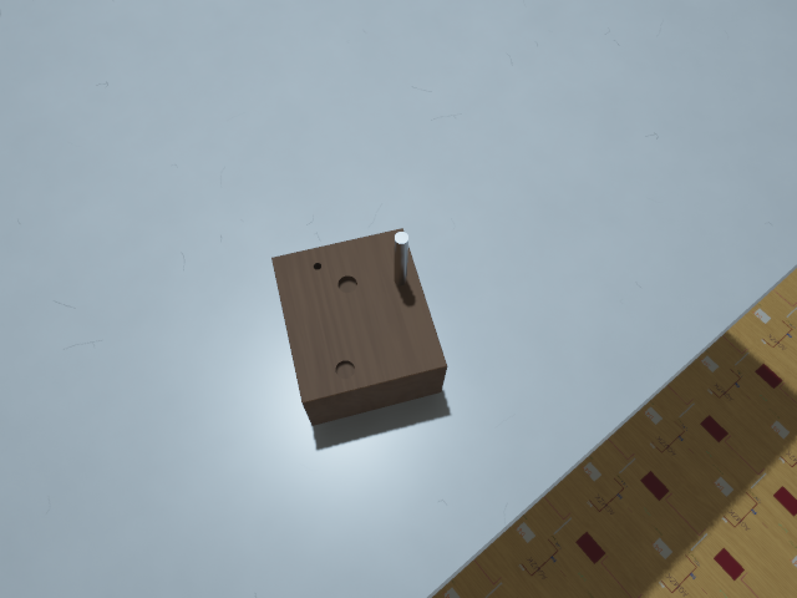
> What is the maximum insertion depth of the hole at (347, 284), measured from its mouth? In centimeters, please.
around 0.5 cm
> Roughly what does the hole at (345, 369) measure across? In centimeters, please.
around 1.2 cm
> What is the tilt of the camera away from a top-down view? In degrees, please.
around 26°
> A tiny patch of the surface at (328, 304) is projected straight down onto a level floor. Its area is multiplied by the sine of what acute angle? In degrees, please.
around 90°
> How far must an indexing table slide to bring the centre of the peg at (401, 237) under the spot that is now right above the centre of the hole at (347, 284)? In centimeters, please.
around 3.5 cm
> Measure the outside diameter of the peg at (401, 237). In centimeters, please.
around 0.8 cm
